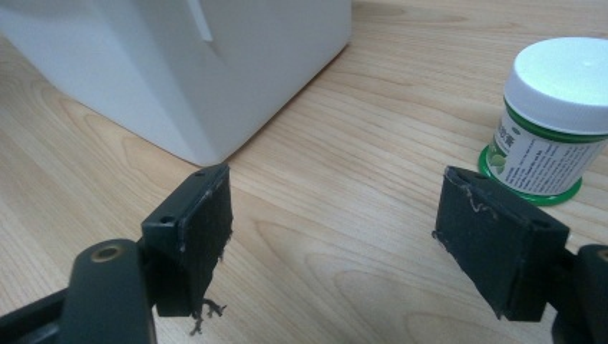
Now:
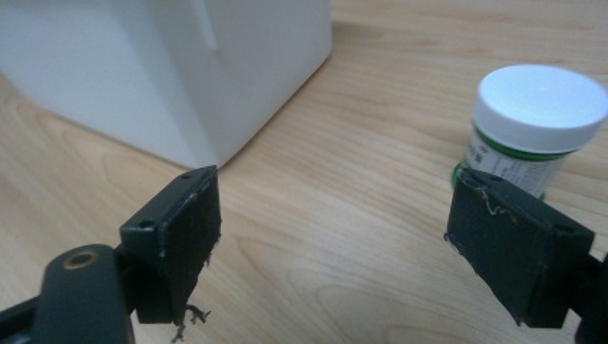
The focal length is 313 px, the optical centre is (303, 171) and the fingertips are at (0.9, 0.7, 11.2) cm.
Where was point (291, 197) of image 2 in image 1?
[309, 180]
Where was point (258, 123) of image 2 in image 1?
[275, 106]
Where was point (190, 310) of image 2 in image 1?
[206, 304]
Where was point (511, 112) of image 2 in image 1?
[549, 90]
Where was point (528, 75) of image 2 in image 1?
[570, 48]
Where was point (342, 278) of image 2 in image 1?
[361, 263]
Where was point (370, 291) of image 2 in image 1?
[391, 277]
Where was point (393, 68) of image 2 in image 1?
[417, 46]
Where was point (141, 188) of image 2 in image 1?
[160, 170]
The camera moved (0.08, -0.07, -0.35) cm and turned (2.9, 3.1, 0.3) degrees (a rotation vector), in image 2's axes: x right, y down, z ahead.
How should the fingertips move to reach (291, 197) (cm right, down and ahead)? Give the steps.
Same point in image 1: (309, 180)
Lens distortion: small
Without the rotation = (309, 180) rotated by (-2.9, -3.1, -0.3) degrees = (292, 196)
Disparity in x = 292 - 291 = 1 px, too small to triangulate
Estimated depth: about 16.6 cm
Right of the camera = (x - centre x) * depth / focal length = (291 - 303) * 16.6 / 313 = -0.6 cm
Down from the camera = (y - centre y) * depth / focal length = (197 - 171) * 16.6 / 313 = 1.4 cm
From the fingertips = (right, down, depth) - fingertips = (-0.6, 1.4, 16.6) - (0.9, 0.7, 11.2) = (-1.5, 0.7, 5.4) cm
Between the fingers? no
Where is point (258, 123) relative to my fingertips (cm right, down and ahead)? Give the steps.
Same point in image 1: (275, 106)
Lens distortion: small
Without the rotation = (275, 106) rotated by (-2.9, -3.1, -0.3) degrees = (258, 122)
Disparity in y = 122 - 123 = -1 px, too small to triangulate
Estimated depth: about 19.7 cm
Right of the camera = (x - centre x) * depth / focal length = (258 - 303) * 19.7 / 313 = -2.8 cm
Down from the camera = (y - centre y) * depth / focal length = (123 - 171) * 19.7 / 313 = -3.0 cm
From the fingertips = (right, down, depth) - fingertips = (-2.8, -3.0, 19.7) - (0.9, 0.7, 11.2) = (-3.7, -3.7, 8.5) cm
Between the fingers? no
